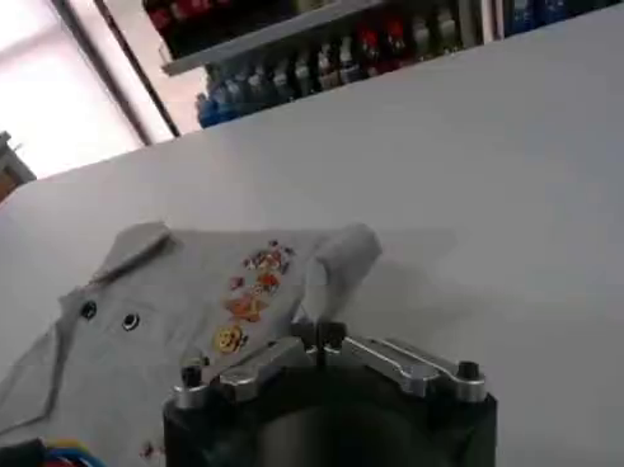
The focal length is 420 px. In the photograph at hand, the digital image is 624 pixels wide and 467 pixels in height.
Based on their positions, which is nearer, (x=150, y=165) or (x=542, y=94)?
(x=542, y=94)

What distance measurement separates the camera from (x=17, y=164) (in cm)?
117.8

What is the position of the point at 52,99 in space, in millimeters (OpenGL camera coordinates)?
(-1375, 710, -2201)

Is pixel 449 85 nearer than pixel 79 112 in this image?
Yes

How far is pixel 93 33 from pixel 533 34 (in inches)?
80.74

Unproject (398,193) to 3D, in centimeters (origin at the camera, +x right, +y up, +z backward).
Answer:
(7.0, 3.2, -34.1)

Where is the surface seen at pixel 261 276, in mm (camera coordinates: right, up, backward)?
(-39, -32, -321)

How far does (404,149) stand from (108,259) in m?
0.30

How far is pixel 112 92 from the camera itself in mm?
2078

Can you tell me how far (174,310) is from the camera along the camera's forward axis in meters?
0.33

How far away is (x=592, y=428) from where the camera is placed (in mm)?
179

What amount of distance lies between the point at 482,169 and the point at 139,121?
218.7cm

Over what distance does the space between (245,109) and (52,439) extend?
48.71 inches

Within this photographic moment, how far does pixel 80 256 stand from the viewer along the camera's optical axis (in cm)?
44.6

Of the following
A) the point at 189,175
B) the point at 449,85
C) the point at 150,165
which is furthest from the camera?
the point at 150,165

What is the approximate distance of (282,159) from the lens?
45.0 cm

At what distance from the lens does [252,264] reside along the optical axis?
335mm

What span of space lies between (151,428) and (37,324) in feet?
0.68

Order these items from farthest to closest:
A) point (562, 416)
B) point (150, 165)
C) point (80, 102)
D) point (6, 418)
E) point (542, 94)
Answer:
1. point (80, 102)
2. point (150, 165)
3. point (542, 94)
4. point (6, 418)
5. point (562, 416)

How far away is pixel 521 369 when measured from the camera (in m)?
0.21

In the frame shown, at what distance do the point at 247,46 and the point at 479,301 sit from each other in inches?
47.01

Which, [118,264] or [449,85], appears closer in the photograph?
[118,264]

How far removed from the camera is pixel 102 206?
52.1cm
